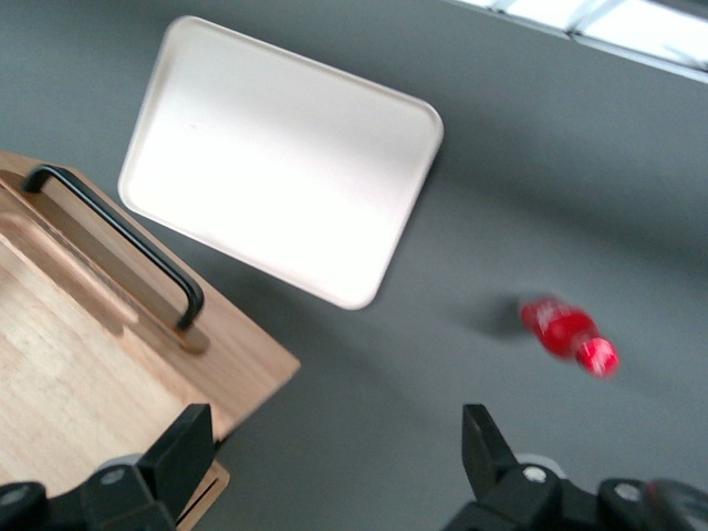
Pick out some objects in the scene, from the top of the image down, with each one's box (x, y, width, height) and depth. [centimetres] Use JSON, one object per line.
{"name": "white rectangular tray", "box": [119, 17, 323, 292], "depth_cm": 54.8}
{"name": "wooden box", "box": [0, 153, 299, 343], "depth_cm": 36.1}
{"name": "red bottle", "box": [520, 296, 98, 82], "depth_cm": 39.6}

